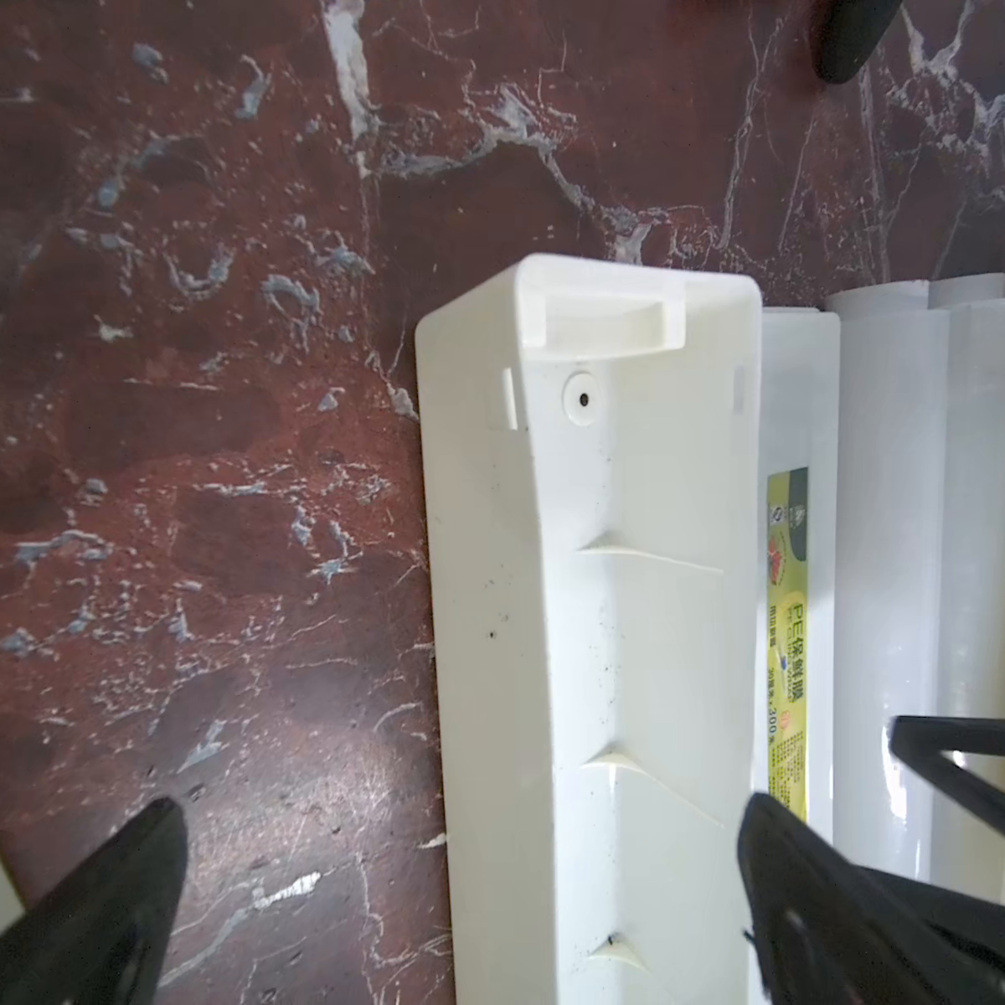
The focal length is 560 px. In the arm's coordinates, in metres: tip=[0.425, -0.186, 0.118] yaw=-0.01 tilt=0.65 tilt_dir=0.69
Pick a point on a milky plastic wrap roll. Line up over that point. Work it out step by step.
Milky plastic wrap roll: pixel (994, 340)
Where the gripper would land: (307, 653)
Offset right in the picture ≈ 0.325 m
Offset up in the picture ≈ 0.110 m
Picture right, in the arm's axes = (cos(yaw), sin(yaw)) = (cos(-0.01), sin(-0.01)) = (1.000, -0.010)
Picture up, in the arm's axes = (-sin(yaw), cos(yaw)) = (0.010, 1.000)
Move = offset right · picture right + offset up · picture up = 0.325 · (1.000, -0.010) + 0.110 · (0.010, 1.000) = (0.326, 0.107) m
Goal = tip + move = (0.425, -0.186) + (0.326, 0.107) = (0.751, -0.079) m
Length of the move = √(0.326² + 0.107²) = 0.343 m
Lined up to begin with (within 0.02 m)? 0.343 ≥ 0.02, so no
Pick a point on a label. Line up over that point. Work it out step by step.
Label: pixel (788, 487)
Where the gripper would land: (307, 653)
Offset right in the picture ≈ 0.196 m
Offset up in the picture ≈ 0.045 m
Picture right, in the arm's axes = (cos(yaw), sin(yaw)) = (cos(-0.01), sin(-0.01)) = (1.000, -0.010)
Picture up, in the arm's axes = (-sin(yaw), cos(yaw)) = (0.010, 1.000)
Move = offset right · picture right + offset up · picture up = 0.196 · (1.000, -0.010) + 0.045 · (0.010, 1.000) = (0.196, 0.043) m
Goal = tip + move = (0.425, -0.186) + (0.196, 0.043) = (0.621, -0.143) m
Length of the move = √(0.196² + 0.043²) = 0.201 m
Lined up to begin with (within 0.02 m)? 0.201 ≥ 0.02, so no
